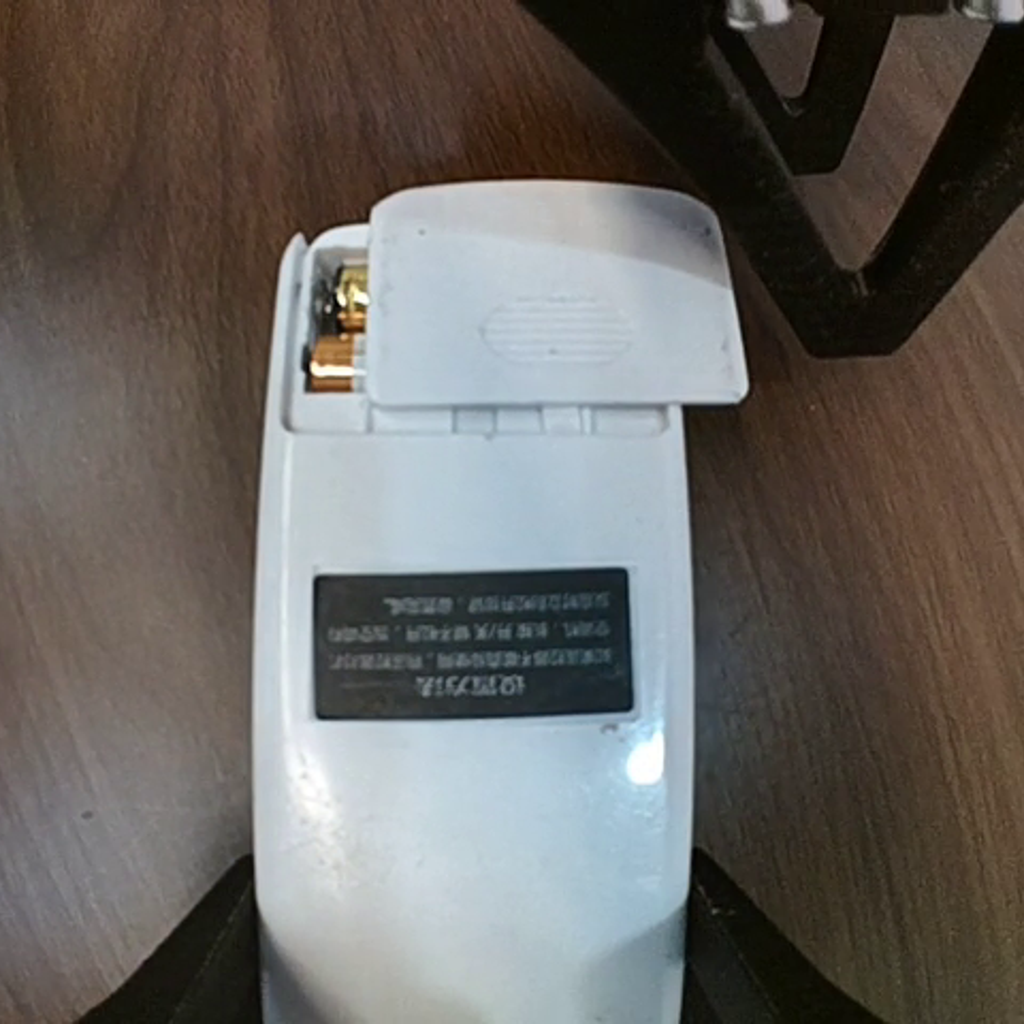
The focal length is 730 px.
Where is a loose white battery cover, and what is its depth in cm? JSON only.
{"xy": [560, 289], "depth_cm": 8.9}
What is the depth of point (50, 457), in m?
0.10
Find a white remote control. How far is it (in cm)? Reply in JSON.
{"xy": [468, 705], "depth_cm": 8.0}
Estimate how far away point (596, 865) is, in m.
0.08
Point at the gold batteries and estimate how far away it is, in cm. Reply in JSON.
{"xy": [336, 333], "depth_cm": 9.6}
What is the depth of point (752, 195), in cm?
7.1
